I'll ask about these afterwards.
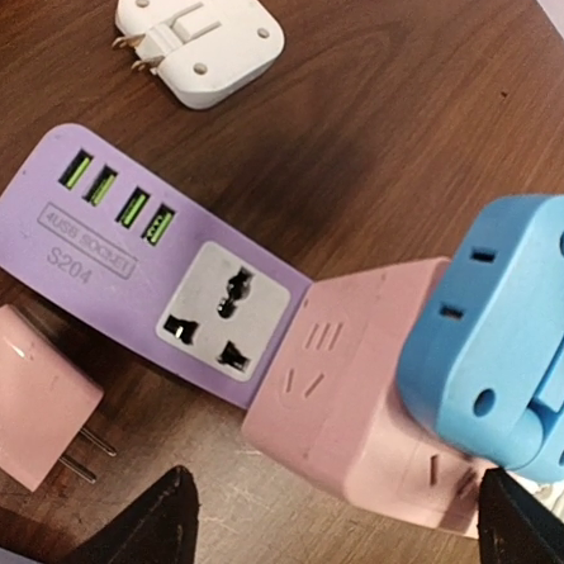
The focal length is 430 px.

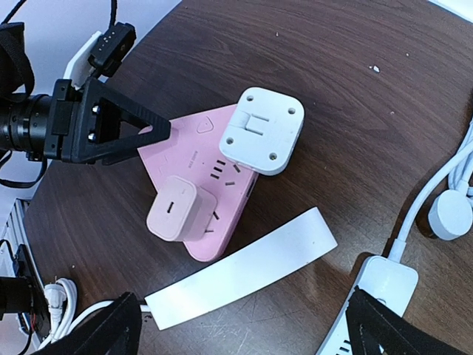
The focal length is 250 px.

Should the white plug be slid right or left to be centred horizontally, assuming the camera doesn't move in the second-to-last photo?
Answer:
right
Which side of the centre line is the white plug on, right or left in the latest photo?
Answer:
right
